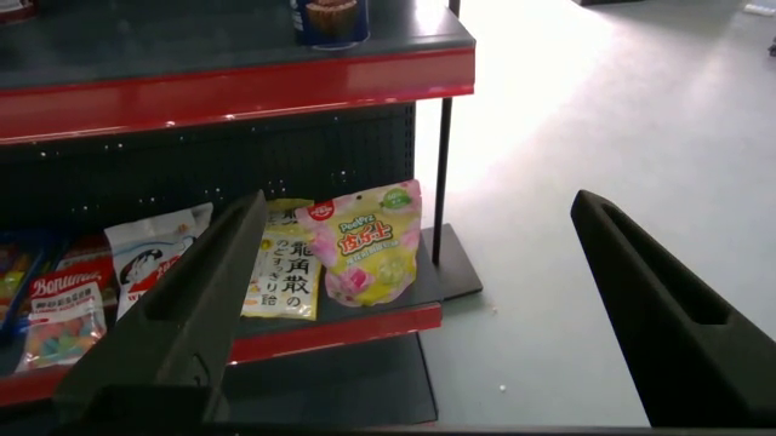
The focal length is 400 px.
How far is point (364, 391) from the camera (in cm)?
101.4
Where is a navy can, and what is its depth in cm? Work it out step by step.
Pixel: (330, 19)
Edges: (294, 24), (367, 24)
Apparent span = 367 − 294 = 73 px
Physical span ≈ 6.2 cm
Depth = focal length × physical span / apparent span = 400 × 6.2 / 73 = 34.0 cm
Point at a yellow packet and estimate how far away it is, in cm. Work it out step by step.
Pixel: (361, 225)
Edges: (321, 260), (420, 235)
Apparent span = √((420 − 321)² + (260 − 235)²) = 102 px
Physical span ≈ 15.4 cm
Depth = focal length × physical span / apparent span = 400 × 15.4 / 102 = 60.4 cm
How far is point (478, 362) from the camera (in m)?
1.23
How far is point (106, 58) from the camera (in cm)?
34.3
